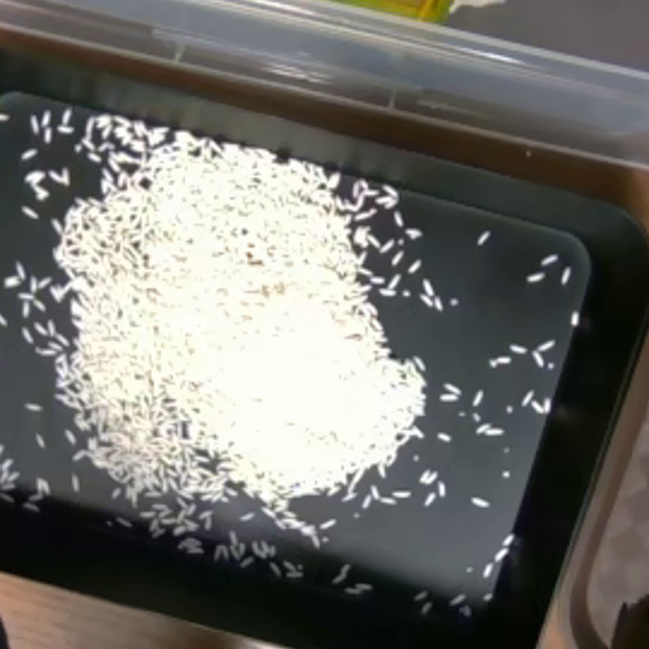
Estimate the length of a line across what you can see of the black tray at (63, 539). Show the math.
Physical size ≈ 20.0 cm
Edges: (167, 615), (296, 124)
Apparent size = √((296 − 167)² + (615 − 124)²) = 508 px
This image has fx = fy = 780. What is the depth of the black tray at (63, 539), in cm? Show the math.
Depth = focal length × physical size ÷ apparent size = 780 × 20.0 ÷ 508 = 30.7 cm
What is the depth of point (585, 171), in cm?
30.0
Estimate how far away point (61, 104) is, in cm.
30.7
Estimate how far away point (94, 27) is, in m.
0.302
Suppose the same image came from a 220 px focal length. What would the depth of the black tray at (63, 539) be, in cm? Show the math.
Depth = focal length × physical size ÷ apparent size = 220 × 20.0 ÷ 508 = 8.7 cm
